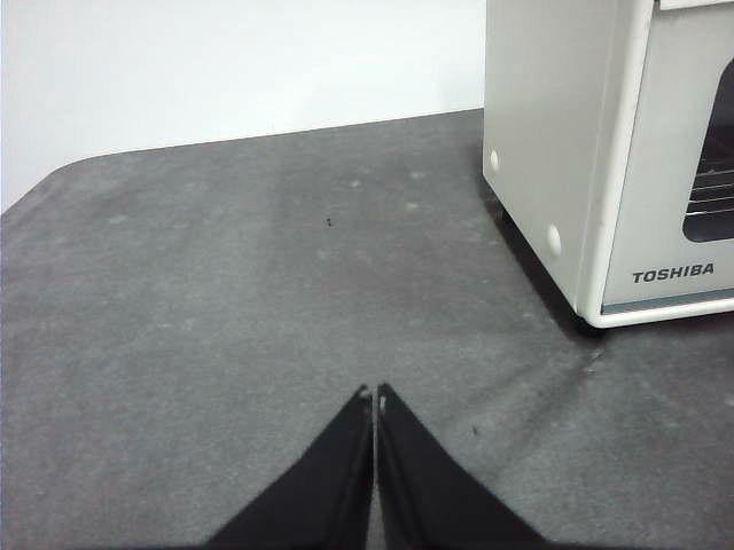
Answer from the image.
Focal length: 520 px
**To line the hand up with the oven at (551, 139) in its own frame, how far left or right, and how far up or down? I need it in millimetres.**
94 millimeters to the right and 42 millimeters up

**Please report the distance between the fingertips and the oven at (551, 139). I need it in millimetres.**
approximately 202 millimeters

